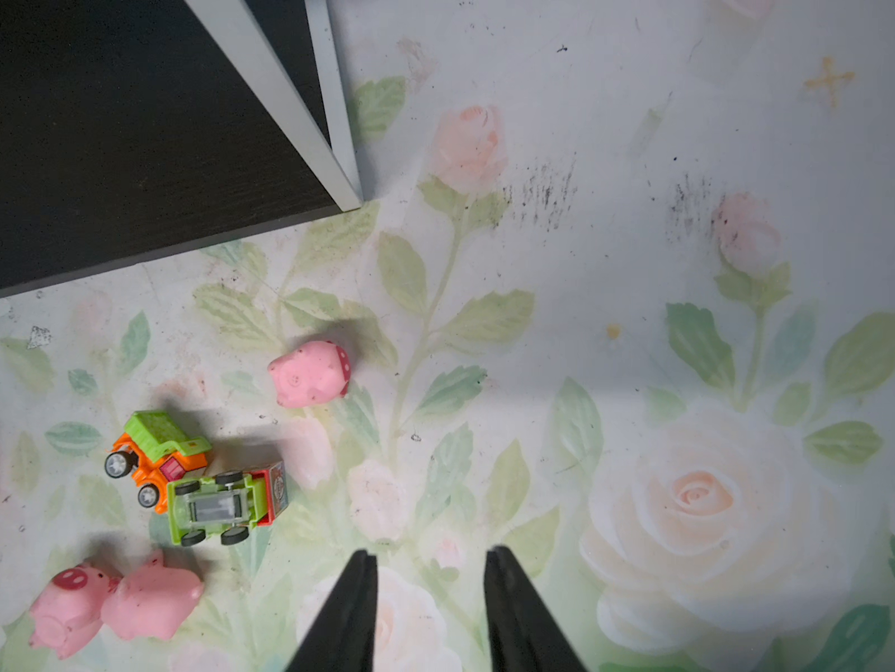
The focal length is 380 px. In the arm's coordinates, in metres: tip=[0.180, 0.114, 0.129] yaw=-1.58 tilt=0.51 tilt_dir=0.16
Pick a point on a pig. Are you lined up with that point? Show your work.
Pig: at (310, 374)
Going straight down, the gripper lands at: (441, 450)
Gap right in the picture ≈ -0.066 m
Gap up in the picture ≈ 0.040 m
Picture right, in the arm's axes = (cos(yaw), sin(yaw)) = (cos(-1.58), sin(-1.58)) = (-0.009, -1.000)
Picture up, in the arm's axes = (-sin(yaw), cos(yaw)) = (1.000, -0.009)
Move = gap right · picture right + gap up · picture up = -0.066 · (-0.009, -1.000) + 0.040 · (1.000, -0.009) = (0.041, 0.066) m
Target = tip + move = (0.180, 0.114) + (0.041, 0.066) = (0.221, 0.180) m
Distance to move = √(0.041² + 0.066²) = 0.078 m
Lined up (within 0.02 m)? 0.078 ≥ 0.02, so no
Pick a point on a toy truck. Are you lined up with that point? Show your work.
Toy truck: at (152, 453)
Going straight down, the gripper lands at: (441, 450)
Gap right in the picture ≈ -0.153 m
Gap up in the picture ≈ 0.000 m
Picture right, in the arm's axes = (cos(yaw), sin(yaw)) = (cos(-1.58), sin(-1.58)) = (-0.009, -1.000)
Picture up, in the arm's axes = (-sin(yaw), cos(yaw)) = (1.000, -0.009)
Move = gap right · picture right + gap up · picture up = -0.153 · (-0.009, -1.000) + 0.000 · (1.000, -0.009) = (0.001, 0.153) m
Target = tip + move = (0.180, 0.114) + (0.001, 0.153) = (0.181, 0.267) m
Distance to move = √(0.001² + 0.153²) = 0.153 m
Lined up (within 0.02 m)? 0.153 ≥ 0.02, so no
